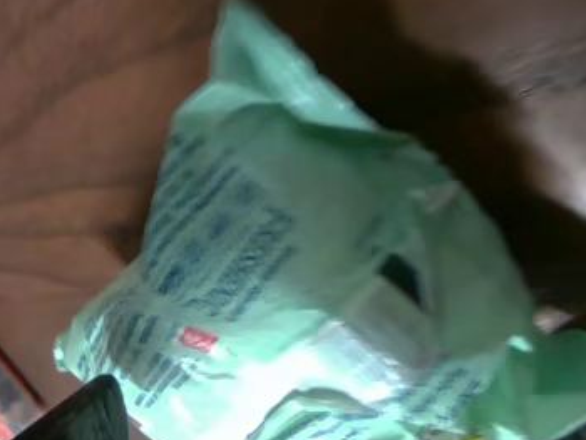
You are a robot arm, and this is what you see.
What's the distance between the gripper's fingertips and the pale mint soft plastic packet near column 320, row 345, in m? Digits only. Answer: 0.035
